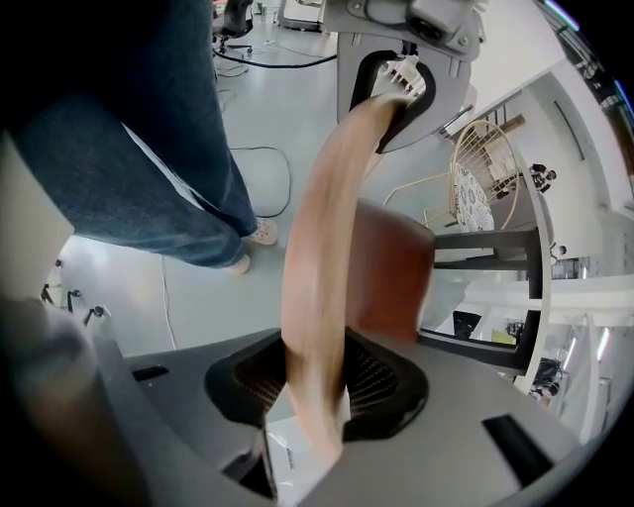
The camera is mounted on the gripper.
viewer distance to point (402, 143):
10.6 cm
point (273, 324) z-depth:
68.1 cm
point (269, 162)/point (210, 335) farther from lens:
Point (269, 162)
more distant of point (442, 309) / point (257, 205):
Point (442, 309)
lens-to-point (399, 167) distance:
101.3 cm
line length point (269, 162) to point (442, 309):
165.2 cm
